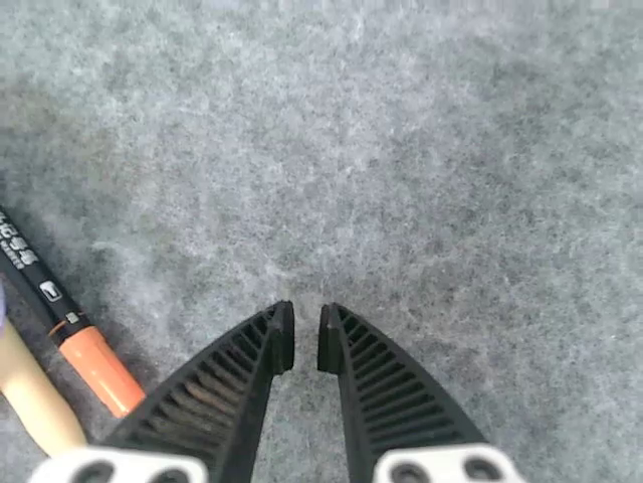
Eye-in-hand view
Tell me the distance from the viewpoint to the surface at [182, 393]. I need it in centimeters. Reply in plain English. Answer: I'd say 8.8 centimetres.
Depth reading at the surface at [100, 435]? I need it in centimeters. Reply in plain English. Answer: Approximately 13.5 centimetres.
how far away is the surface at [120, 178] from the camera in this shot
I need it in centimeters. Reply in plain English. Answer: Maybe 14.3 centimetres.
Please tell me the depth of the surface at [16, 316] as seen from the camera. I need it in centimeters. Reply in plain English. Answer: Its depth is about 13.8 centimetres.
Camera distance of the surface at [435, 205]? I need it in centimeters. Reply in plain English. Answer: 14.7 centimetres, roughly.
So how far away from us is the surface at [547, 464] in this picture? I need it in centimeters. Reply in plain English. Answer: Close to 13.9 centimetres.
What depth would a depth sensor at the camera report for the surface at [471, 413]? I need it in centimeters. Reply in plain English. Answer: About 14.0 centimetres from the camera.
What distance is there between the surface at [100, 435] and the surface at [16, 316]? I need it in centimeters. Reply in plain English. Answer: Roughly 4.4 centimetres in a straight line.
